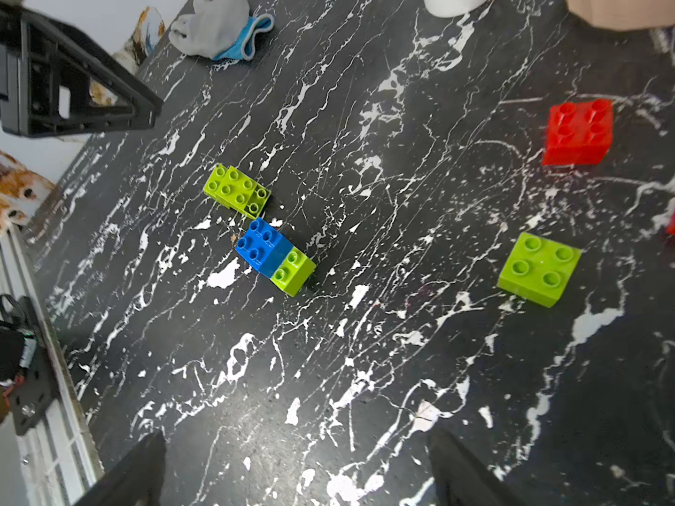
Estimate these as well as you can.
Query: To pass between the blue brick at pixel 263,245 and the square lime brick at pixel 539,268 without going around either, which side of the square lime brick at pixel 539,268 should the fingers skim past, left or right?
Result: left
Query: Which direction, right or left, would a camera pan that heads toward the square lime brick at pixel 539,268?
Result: right
